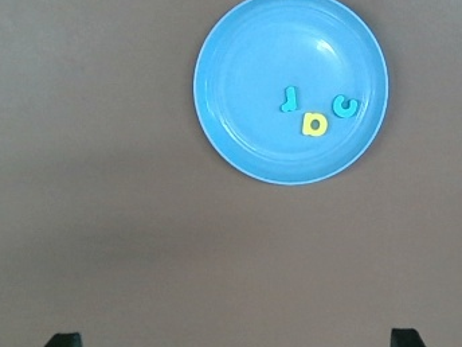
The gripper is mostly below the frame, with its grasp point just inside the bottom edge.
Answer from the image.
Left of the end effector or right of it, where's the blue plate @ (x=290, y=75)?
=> right
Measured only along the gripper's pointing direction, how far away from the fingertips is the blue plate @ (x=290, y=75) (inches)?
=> 15.4in
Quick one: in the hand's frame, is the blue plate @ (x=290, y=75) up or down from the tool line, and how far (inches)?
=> 4.0in up
